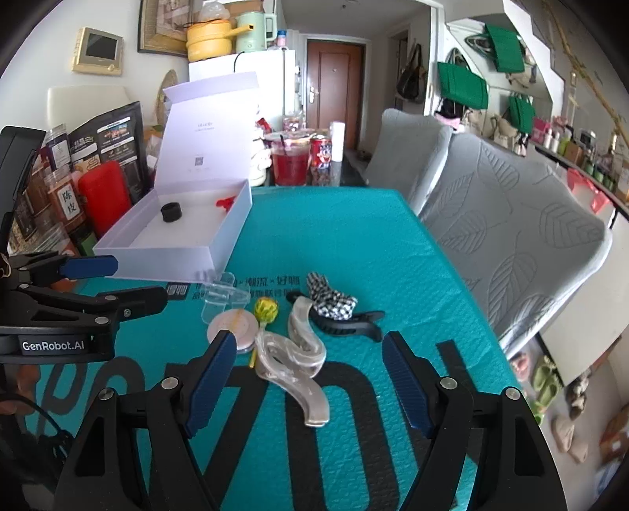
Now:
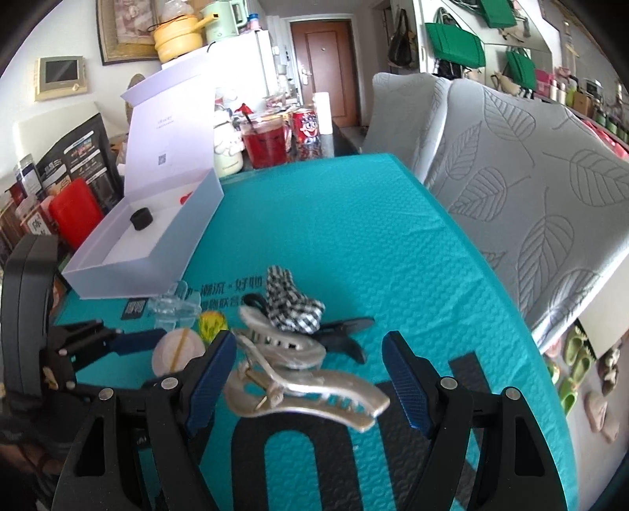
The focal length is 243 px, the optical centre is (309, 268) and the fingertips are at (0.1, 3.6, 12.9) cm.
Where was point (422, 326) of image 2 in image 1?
[417, 320]
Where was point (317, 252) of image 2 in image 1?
[340, 264]
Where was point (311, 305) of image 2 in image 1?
[350, 300]
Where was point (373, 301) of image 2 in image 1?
[383, 301]
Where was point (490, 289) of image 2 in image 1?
[465, 301]
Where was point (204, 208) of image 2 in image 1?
[241, 214]
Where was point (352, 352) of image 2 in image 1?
[372, 334]
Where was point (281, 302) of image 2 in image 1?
[328, 297]
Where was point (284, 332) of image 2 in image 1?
[327, 319]
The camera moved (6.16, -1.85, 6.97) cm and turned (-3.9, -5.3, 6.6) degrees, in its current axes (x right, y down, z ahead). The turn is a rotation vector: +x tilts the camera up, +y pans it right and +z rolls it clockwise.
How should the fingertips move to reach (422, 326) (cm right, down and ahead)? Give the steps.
In image 1: (417, 320)
Lens distortion: large, but it has little effect on this depth
Corrected for the turn = (417, 320) rotated by (3.9, 5.3, -6.6) degrees = (448, 291)
Parallax in y = 291 - 326 = -35 px
Pixels from centre = 291 - 268 = 23 px
Depth = (focal length * move down - pixels from centre * move ahead) / parallax = (243 * (-1.85) - 23 * 6.97) / (-35) = (-449.55 - 160.31) / (-35) = -609.86 / (-35) = 17.4 cm
Right of the camera: about 9.0 cm
Down from the camera: about 4.6 cm
From the fingertips = (right, down, depth) - fingertips = (9.0, 4.6, 17.4) - (0.1, 3.6, 12.9) = (8.9, 1.0, 4.5) cm
If I closed now, would that point be between the fingertips? no
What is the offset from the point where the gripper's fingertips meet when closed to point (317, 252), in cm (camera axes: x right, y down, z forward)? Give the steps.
In image 1: (340, 264)
Lens distortion: small
Corrected for the turn = (340, 264) rotated by (3.9, 5.3, -6.6) degrees = (362, 242)
Parallax in x = 362 - 317 = 45 px
Pixels from centre = 362 - 309 = 53 px
Depth = (focal length * move right - pixels from centre * move ahead) / parallax = (243 * 6.16 - 53 * 6.97) / 45 = (1496.88 - 369.41) / 45 = 1127.47 / 45 = 25.1 cm
Right of the camera = (x - centre x) * depth / focal length = (317 - 309) * 25.1 / 243 = 0.8 cm
Down from the camera = (y - centre y) * depth / focal length = (252 - 268) * 25.1 / 243 = -1.7 cm
From the fingertips = (right, down, depth) - fingertips = (0.8, -1.7, 25.1) - (0.1, 3.6, 12.9) = (0.7, -5.3, 12.2) cm
If I closed now, would that point be between the fingertips? no
